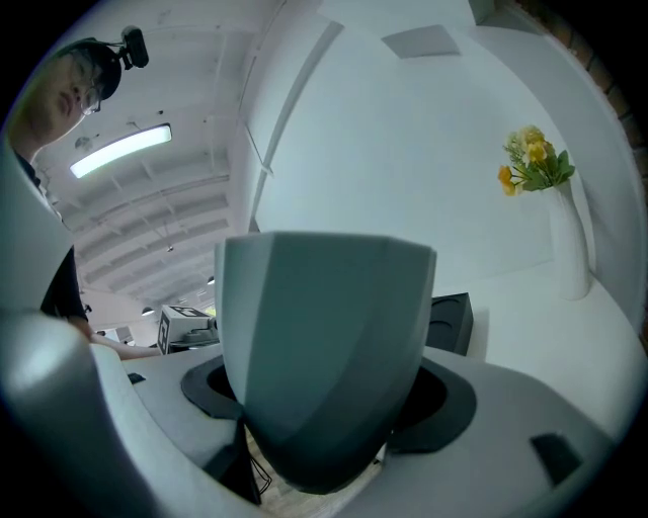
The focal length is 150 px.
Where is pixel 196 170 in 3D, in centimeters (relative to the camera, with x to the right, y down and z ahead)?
(-216.5, -153.0, 192.7)

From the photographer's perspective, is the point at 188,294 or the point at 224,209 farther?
the point at 188,294

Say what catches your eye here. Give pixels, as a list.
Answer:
- cup (324,353)

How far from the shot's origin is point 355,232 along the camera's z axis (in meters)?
0.805

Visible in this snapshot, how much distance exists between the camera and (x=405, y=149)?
0.460 m

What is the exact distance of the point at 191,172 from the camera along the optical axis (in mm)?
1883

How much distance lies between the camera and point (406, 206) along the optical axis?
0.552 metres

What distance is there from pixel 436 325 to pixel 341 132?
0.863 m

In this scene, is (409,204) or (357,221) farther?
(357,221)

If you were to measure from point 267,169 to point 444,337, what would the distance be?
1634 millimetres

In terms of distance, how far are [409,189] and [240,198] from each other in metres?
2.554

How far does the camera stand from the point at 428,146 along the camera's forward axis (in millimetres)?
393

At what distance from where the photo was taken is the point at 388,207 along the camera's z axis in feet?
2.020

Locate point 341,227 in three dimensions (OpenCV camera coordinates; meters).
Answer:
(0.100, -0.194, 0.876)

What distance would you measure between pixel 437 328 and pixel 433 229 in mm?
403

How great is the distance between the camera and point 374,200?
655 millimetres

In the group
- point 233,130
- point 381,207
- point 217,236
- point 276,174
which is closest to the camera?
point 381,207

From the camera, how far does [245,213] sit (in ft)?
7.370
